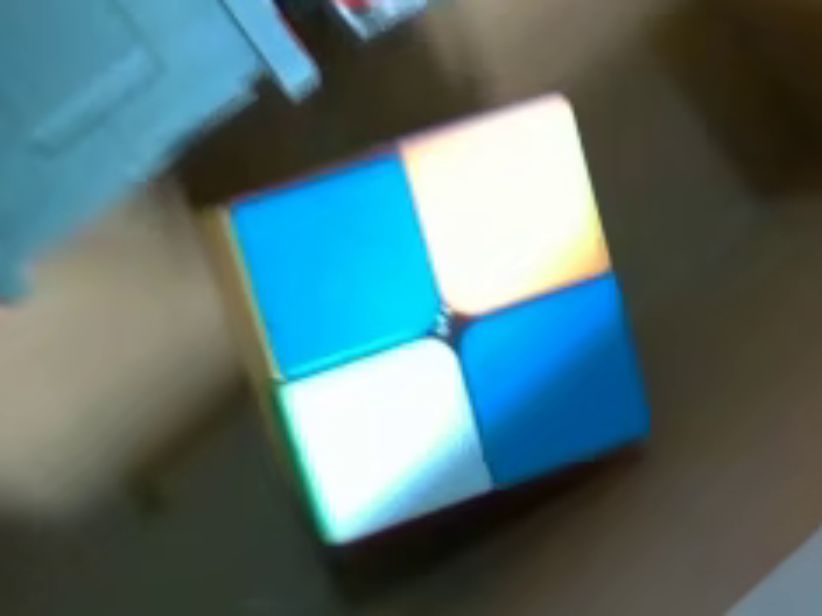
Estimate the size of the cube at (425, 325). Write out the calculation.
Physical size ≈ 5.0 cm
Endpoints: (262, 382), (606, 262)
Size in pixels = √((606 − 262)² + (382 − 262)²) = 364 px
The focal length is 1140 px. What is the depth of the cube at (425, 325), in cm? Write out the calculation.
Distance from the camera = focal length × physical size / size in pixels = 1140 × 5.0 / 364 = 15.7 cm
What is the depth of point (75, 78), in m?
0.130
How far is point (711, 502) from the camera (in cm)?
14.8
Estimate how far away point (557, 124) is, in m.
0.153
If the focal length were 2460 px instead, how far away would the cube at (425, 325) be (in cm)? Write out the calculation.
Distance from the camera = focal length × physical size / size in pixels = 2460 × 5.0 / 364 = 33.8 cm
